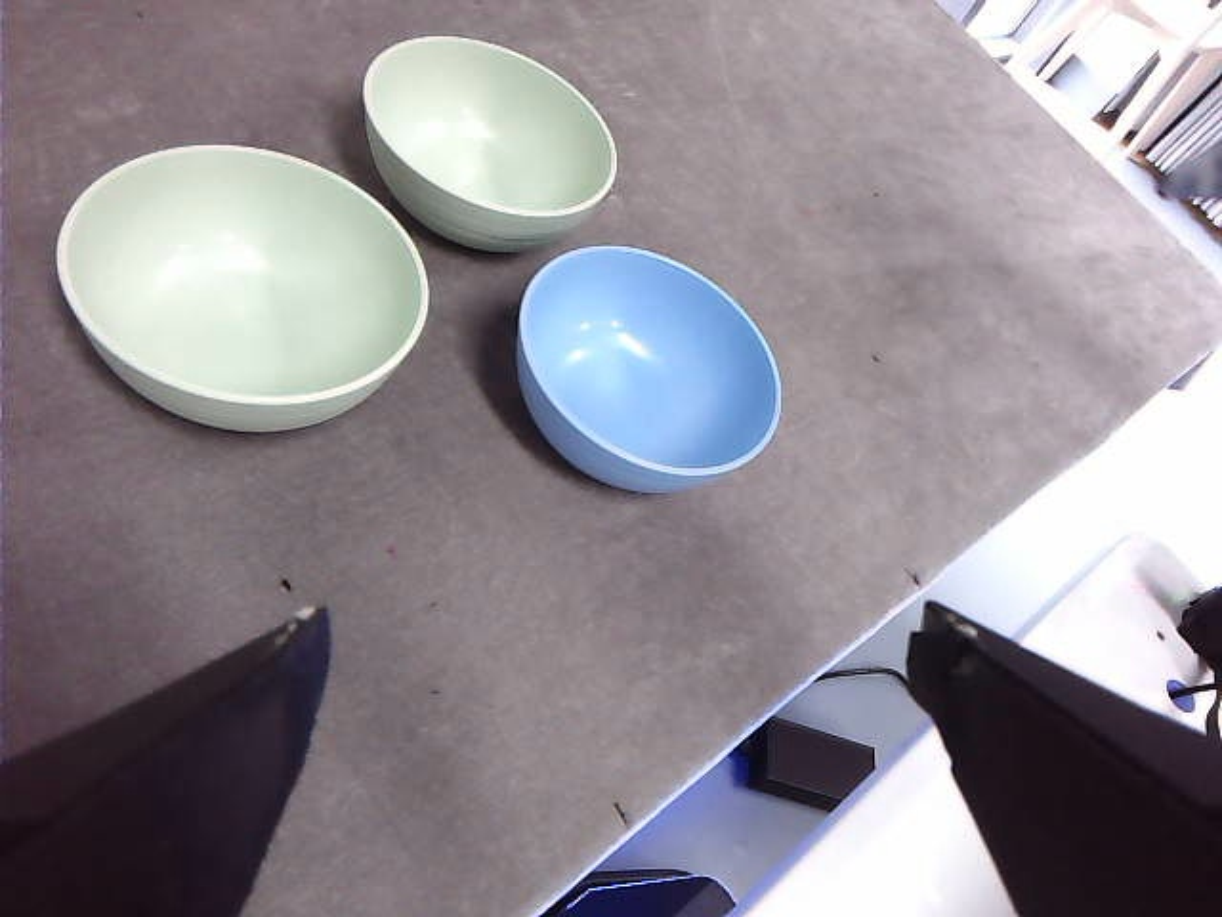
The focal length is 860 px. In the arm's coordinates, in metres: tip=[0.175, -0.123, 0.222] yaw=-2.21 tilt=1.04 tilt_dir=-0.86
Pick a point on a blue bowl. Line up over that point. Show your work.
Blue bowl: at (646, 373)
Where the gripper would land: (400, 899)
Gap right in the picture ≈ 0.092 m
Gap up in the picture ≈ 0.267 m
Picture right, in the arm's axes = (cos(yaw), sin(yaw)) = (cos(-2.21), sin(-2.21)) = (-0.597, -0.803)
Picture up, in the arm's axes = (-sin(yaw), cos(yaw)) = (0.803, -0.597)
Move = gap right × picture right + gap up × picture up = 0.092 × (-0.597, -0.803) + 0.267 × (0.803, -0.597) = (0.159, -0.233) m
Target = tip + move = (0.175, -0.123) + (0.159, -0.233) = (0.334, -0.356) m
Distance to move = √(0.159² + (-0.233)²) = 0.282 m
Lined up before the move (within 0.02 m)? 0.282 ≥ 0.02, so no
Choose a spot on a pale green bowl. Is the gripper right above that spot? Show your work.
Pale green bowl: at (235, 277)
Where the gripper would land: (400, 899)
Gap right in the picture ≈ -0.116 m
Gap up in the picture ≈ 0.249 m
Picture right, in the arm's axes = (cos(yaw), sin(yaw)) = (cos(-2.21), sin(-2.21)) = (-0.597, -0.803)
Picture up, in the arm's axes = (-sin(yaw), cos(yaw)) = (0.803, -0.597)
Move = gap right × picture right + gap up × picture up = -0.116 × (-0.597, -0.803) + 0.249 × (0.803, -0.597) = (0.269, -0.056) m
Target = tip + move = (0.175, -0.123) + (0.269, -0.056) = (0.444, -0.179) m
Distance to move = √(0.269² + (-0.056)²) = 0.275 m
Lined up (within 0.02 m)? 0.275 ≥ 0.02, so no
